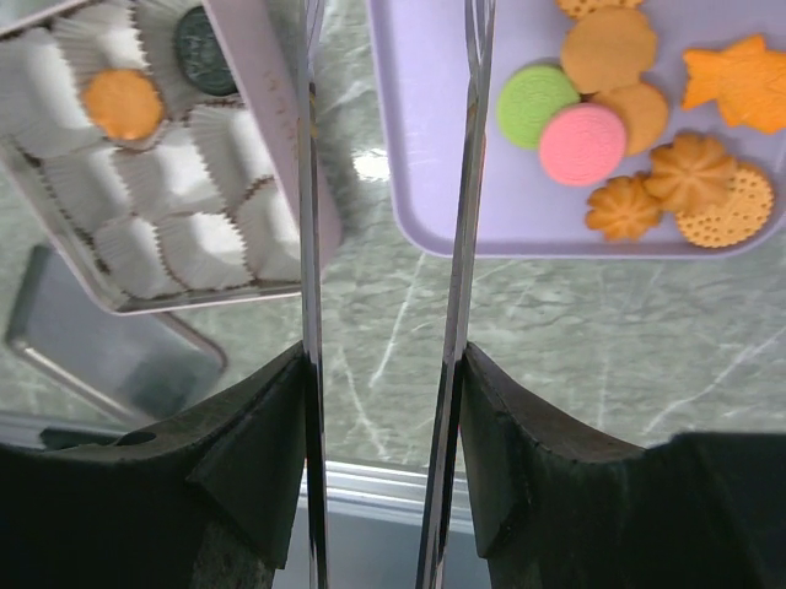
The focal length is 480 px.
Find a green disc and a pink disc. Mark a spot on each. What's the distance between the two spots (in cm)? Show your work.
Green disc: pixel (538, 91), depth ~ 25.2 cm
Pink disc: pixel (585, 140), depth ~ 25.4 cm
Offset in the image plane ~ 3.6 cm
Depth offset = 25.4 - 25.2 = 0.2 cm
Straight-line distance = sqrt(offset in the image plane**2 + depth offset**2) = sqrt(3.6**2 + 0.2**2) = 3.6 cm
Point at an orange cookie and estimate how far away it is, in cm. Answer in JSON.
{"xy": [609, 46], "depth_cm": 22.2}
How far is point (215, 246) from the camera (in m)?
0.361
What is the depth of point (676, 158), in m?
0.251
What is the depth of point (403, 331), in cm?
37.9
